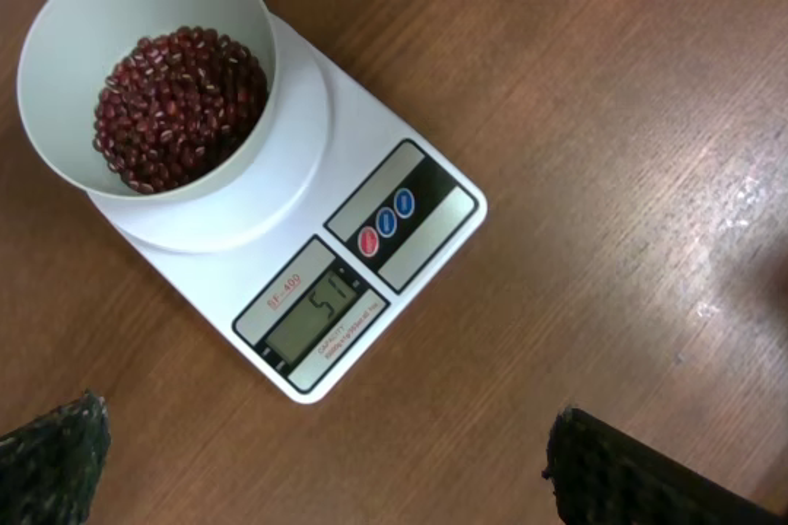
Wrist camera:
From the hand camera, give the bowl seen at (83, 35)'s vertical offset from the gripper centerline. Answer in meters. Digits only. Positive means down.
-0.071
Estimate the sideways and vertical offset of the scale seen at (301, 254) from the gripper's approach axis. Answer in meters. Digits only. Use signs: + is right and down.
[-0.019, 0.036]
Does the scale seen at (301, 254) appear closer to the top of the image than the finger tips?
yes
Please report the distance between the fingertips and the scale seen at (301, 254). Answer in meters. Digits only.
0.165
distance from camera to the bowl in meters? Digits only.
0.221
